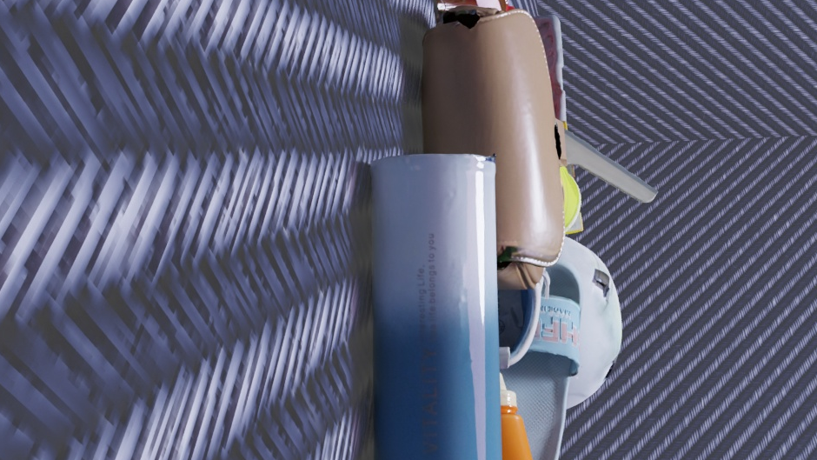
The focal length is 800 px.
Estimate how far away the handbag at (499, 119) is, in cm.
56.0
